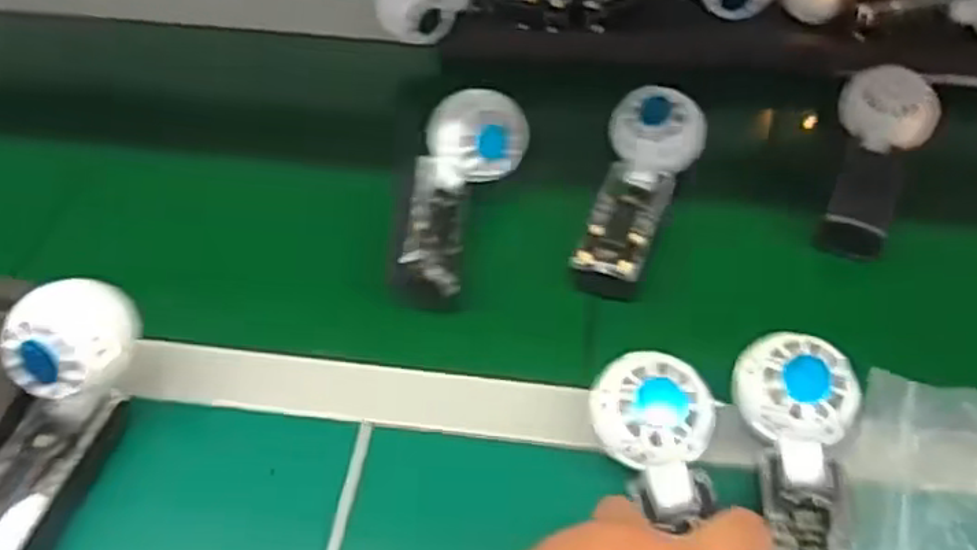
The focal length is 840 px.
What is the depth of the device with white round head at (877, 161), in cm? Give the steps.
Endpoints: (907, 67), (826, 249)
Actual size ≈ 14.8 cm
Size in the image = √((907 − 826)² + (249 − 67)²) = 199 px
Depth = focal length × actual size / size in the image = 840 × 14.8 / 199 = 62.5 cm
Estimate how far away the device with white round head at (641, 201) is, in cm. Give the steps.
Endpoints: (669, 87), (611, 298)
Actual size ≈ 15.4 cm
Size in the image = √((669 − 611)² + (298 − 87)²) = 219 px
Depth = focal length × actual size / size in the image = 840 × 15.4 / 219 = 59.1 cm
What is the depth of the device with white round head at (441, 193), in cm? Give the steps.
Endpoints: (499, 92), (405, 292)
Actual size ≈ 15.2 cm
Size in the image = √((499 − 405)² + (292 − 92)²) = 221 px
Depth = focal length × actual size / size in the image = 840 × 15.2 / 221 = 57.8 cm
